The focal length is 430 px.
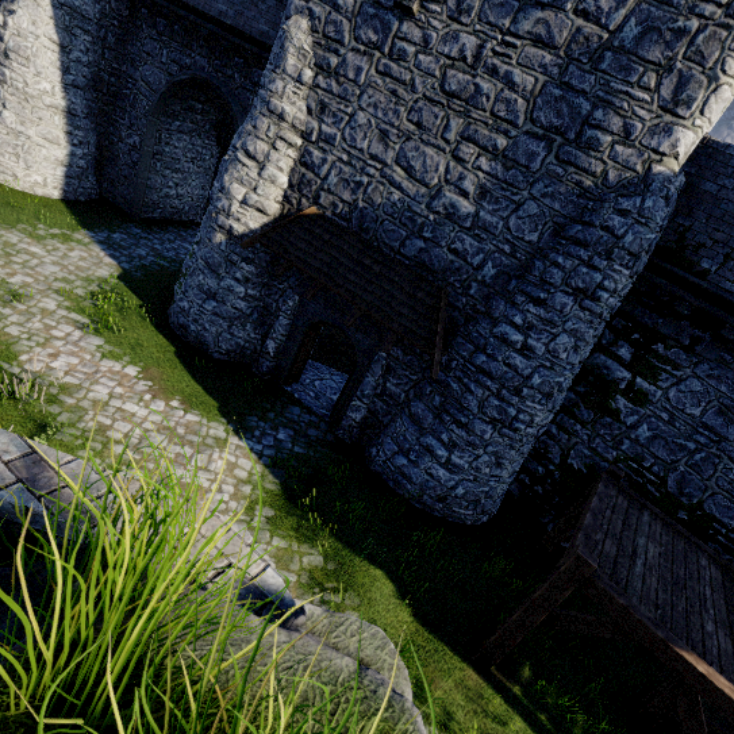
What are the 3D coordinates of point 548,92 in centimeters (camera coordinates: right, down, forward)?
(366, -554, 847)

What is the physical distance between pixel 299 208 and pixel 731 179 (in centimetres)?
987

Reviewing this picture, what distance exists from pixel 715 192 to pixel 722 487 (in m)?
6.60

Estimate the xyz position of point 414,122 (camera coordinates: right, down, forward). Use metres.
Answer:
(1.11, -5.65, 9.81)

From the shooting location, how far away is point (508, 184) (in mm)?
9220

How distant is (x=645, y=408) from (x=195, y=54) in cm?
1902

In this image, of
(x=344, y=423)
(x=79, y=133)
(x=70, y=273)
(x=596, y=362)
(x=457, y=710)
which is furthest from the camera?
(x=79, y=133)

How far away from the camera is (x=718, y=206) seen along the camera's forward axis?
8726 mm

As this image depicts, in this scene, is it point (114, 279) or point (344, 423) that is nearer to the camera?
point (344, 423)

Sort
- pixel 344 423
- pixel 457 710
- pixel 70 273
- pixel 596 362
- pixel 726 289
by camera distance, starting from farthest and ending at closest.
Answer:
pixel 70 273, pixel 344 423, pixel 596 362, pixel 726 289, pixel 457 710

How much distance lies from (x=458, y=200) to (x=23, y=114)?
1674cm

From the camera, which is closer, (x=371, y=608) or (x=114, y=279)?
(x=371, y=608)

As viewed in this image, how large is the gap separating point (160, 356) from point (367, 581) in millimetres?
8263

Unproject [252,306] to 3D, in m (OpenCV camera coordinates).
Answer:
(-3.43, -1.85, 13.11)

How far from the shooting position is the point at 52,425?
29.6ft

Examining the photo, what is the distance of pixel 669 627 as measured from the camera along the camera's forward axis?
6.47m

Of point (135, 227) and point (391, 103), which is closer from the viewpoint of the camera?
point (391, 103)

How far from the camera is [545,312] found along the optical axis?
9092 mm

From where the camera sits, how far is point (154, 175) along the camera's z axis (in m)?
19.1

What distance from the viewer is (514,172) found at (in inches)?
359

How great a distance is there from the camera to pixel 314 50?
413 inches

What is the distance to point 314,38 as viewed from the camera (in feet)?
34.1

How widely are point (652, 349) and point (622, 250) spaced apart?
10.5ft
